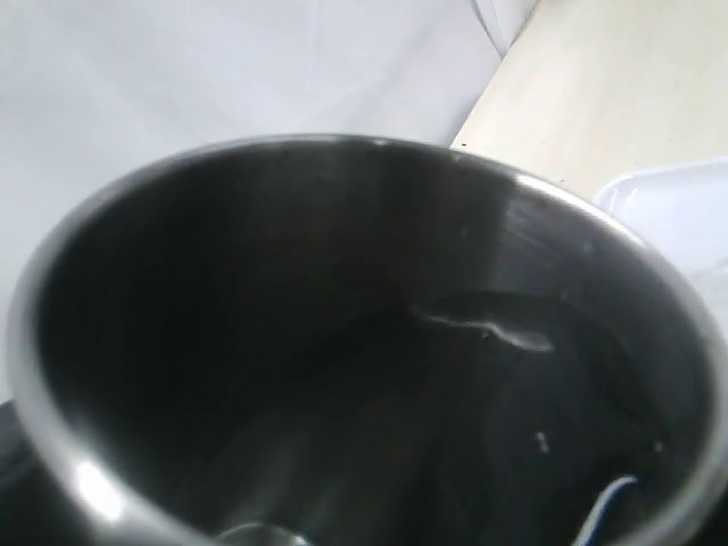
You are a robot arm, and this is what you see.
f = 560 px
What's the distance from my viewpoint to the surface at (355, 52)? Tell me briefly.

Depth: 58.6 cm.

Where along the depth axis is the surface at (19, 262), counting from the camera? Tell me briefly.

35.6 cm or so.

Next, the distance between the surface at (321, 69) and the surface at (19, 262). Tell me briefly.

32.0 cm

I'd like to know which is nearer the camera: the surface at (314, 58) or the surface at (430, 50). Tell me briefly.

Should be the surface at (314, 58).

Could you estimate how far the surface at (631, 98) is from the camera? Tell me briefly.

About 52.8 cm.

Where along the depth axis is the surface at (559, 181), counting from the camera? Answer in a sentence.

The camera is 50.0 cm from the surface at (559, 181).

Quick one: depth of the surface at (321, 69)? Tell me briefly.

55.1 cm from the camera.

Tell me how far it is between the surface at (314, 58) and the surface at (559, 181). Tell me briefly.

roughly 25.9 cm

